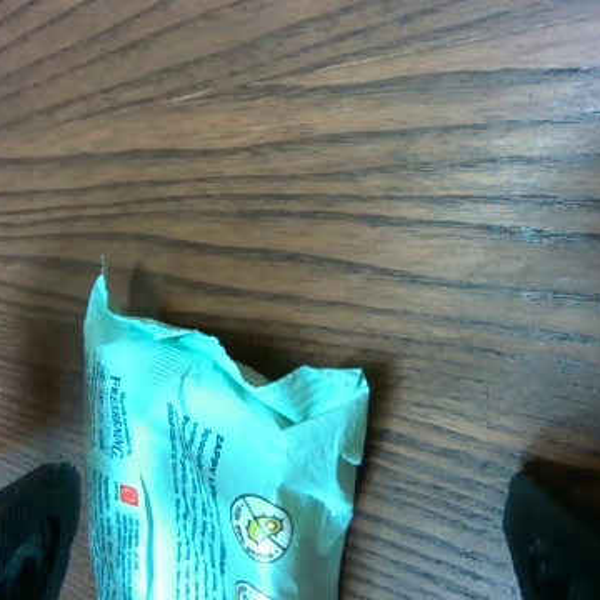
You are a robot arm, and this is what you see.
Measured from the gripper fingertips, where does the green wipes pack sit? Use cm and the camera axes x right, y down, z forward, and give x, y, z.
(-1.3, -0.5, 1.2)
